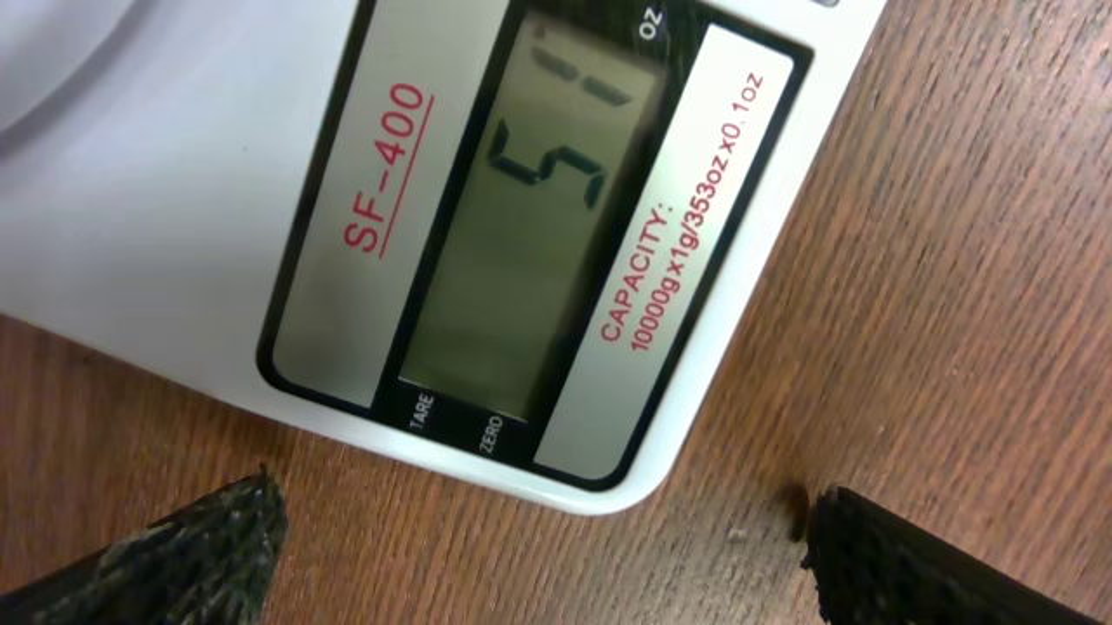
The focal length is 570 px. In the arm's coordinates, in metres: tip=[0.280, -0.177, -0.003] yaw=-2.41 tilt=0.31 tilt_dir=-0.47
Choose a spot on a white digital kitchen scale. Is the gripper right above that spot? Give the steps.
White digital kitchen scale: at (414, 231)
Spot straight below the gripper: (556, 493)
Gap right in the picture ≈ -0.017 m
Gap up in the picture ≈ 0.047 m
Picture right, in the arm's axes = (cos(yaw), sin(yaw)) = (cos(-2.41), sin(-2.41)) = (-0.744, -0.668)
Picture up, in the arm's axes = (-sin(yaw), cos(yaw)) = (0.668, -0.744)
Move = gap right · picture right + gap up · picture up = -0.017 · (-0.744, -0.668) + 0.047 · (0.668, -0.744) = (0.044, -0.024) m
Target = tip + move = (0.280, -0.177) + (0.044, -0.024) = (0.324, -0.201) m
Length of the move = √(0.044² + (-0.024)²) = 0.050 m
Lined up (within 0.02 m)? 0.050 ≥ 0.02, so no
